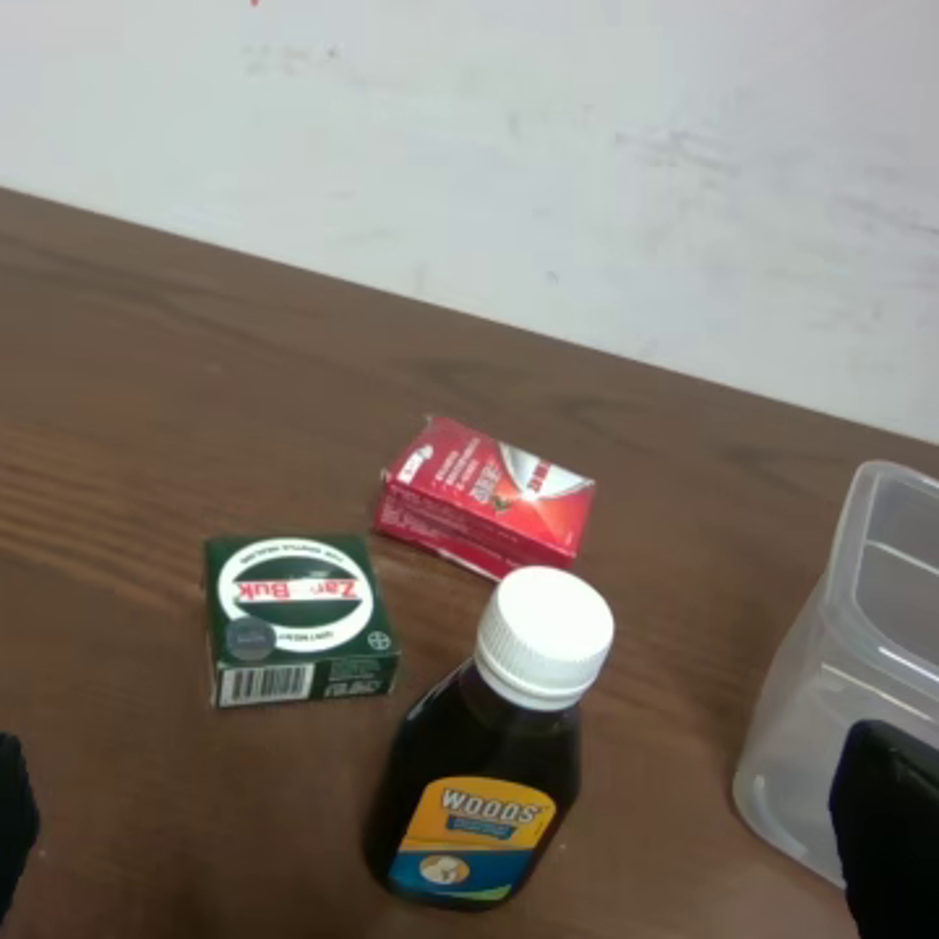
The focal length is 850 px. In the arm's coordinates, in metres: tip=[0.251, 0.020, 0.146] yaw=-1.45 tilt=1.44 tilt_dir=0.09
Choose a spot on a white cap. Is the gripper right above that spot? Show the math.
White cap: pixel (549, 624)
Spot straight below the gripper: below the image
Gap right in the image: about 0.045 m
Gap up in the image: about 0.082 m
Image right, in the arm's axes = (cos(yaw), sin(yaw)) = (cos(-1.45), sin(-1.45)) = (0.121, -0.993)
Image up, in the arm's axes = (-sin(yaw), cos(yaw)) = (0.993, 0.121)
Move = gap right * image right + gap up * image up = 0.045 * (0.121, -0.993) + 0.082 * (0.993, 0.121) = (0.087, -0.035) m
Goal = tip + move = (0.251, 0.020) + (0.087, -0.035) = (0.338, -0.015) m
Distance to move = sqrt(0.087^2 + (-0.035)^2) = 0.094 m
Lined up (within 0.02 m)? 0.094 >= 0.02, so no
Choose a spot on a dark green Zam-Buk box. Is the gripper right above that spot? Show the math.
Dark green Zam-Buk box: pixel (298, 622)
Spot straight below the gripper: below the image
Gap right in the image: about -0.006 m
Gap up in the image: about 0.155 m
Image right, in the arm's axes = (cos(yaw), sin(yaw)) = (cos(-1.45), sin(-1.45)) = (0.121, -0.993)
Image up, in the arm's axes = (-sin(yaw), cos(yaw)) = (0.993, 0.121)
Move = gap right * image right + gap up * image up = -0.006 * (0.121, -0.993) + 0.155 * (0.993, 0.121) = (0.153, 0.025) m
Goal = tip + move = (0.251, 0.020) + (0.153, 0.025) = (0.404, 0.045) m
Distance to move = sqrt(0.153^2 + 0.025^2) = 0.155 m
Lined up (within 0.02 m)? 0.155 >= 0.02, so no
